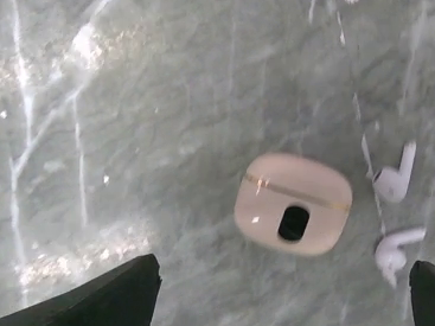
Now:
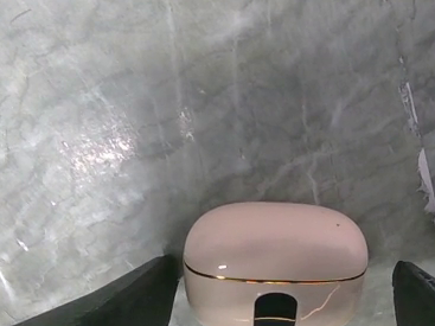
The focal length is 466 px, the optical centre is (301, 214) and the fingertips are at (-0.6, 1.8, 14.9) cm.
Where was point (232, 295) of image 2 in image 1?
[270, 205]
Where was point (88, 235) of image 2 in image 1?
[152, 176]
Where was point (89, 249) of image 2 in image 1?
[150, 187]
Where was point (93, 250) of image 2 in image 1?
[152, 188]
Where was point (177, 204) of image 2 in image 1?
[215, 159]
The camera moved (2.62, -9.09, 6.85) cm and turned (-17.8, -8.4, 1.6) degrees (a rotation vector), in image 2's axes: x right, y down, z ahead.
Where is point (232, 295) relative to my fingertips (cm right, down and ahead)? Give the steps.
Match in image 1: (270, 205)
Lens distortion: small
With the camera's turn undone = (270, 205) rotated by (17.8, 8.4, -1.6) degrees = (337, 54)
Parallax in y = 54 − 295 = -241 px
Pixels from centre = 54 − 214 = -160 px
Depth = (focal length × move down − pixels from centre × move ahead) ÷ parallax = (466 × (-9.09) − (-160) × 6.85) ÷ (-241) = (-4235.94 − (-1096)) ÷ (-241) = -3139.94 ÷ (-241) = 13.0 cm
Right of the camera = (x − centre x) × depth ÷ focal length = (232 − 301) × 13.0 ÷ 466 = -1.9 cm
Down from the camera = (y − centre y) × depth ÷ focal length = (295 − 214) × 13.0 ÷ 466 = 2.3 cm
Offset = (right, down, depth) − fingertips = (-1.9, 2.3, 13.0) − (-0.6, 1.8, 14.9) = (-1.3, 0.5, -1.9) cm
Between the fingers? maybe
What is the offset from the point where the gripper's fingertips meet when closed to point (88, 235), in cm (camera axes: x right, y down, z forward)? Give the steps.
Match in image 1: (152, 176)
Lens distortion: small
With the camera's turn undone = (152, 176) rotated by (17.8, 8.4, -1.6) degrees = (214, 29)
Parallax in y = 29 − 235 = -206 px
Pixels from centre = 29 − 214 = -185 px
Depth = (focal length × move down − pixels from centre × move ahead) ÷ parallax = (466 × (-9.09) − (-185) × 6.85) ÷ (-206) = (-4235.94 − (-1267.25)) ÷ (-206) = -2968.69 ÷ (-206) = 14.4 cm
Right of the camera = (x − centre x) × depth ÷ focal length = (88 − 301) × 14.4 ÷ 466 = -6.6 cm
Down from the camera = (y − centre y) × depth ÷ focal length = (235 − 214) × 14.4 ÷ 466 = 0.6 cm
Offset = (right, down, depth) − fingertips = (-6.6, 0.6, 14.4) − (-0.6, 1.8, 14.9) = (-6.0, -1.2, -0.5) cm
Between the fingers? no
